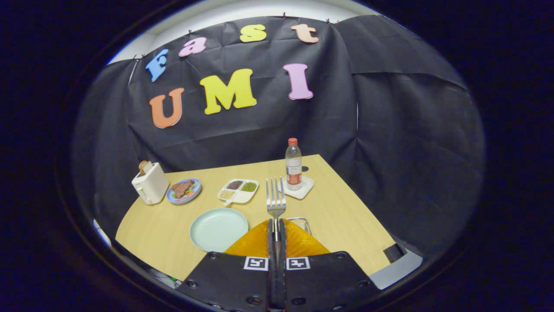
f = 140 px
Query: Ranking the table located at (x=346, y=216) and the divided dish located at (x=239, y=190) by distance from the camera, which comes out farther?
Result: divided dish
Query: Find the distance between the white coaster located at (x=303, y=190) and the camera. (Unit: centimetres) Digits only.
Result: 53
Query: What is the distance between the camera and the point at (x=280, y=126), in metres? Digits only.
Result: 0.90
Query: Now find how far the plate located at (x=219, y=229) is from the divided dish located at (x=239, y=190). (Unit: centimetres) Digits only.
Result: 23
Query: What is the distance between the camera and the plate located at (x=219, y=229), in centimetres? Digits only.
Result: 36
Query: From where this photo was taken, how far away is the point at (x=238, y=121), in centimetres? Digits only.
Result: 85
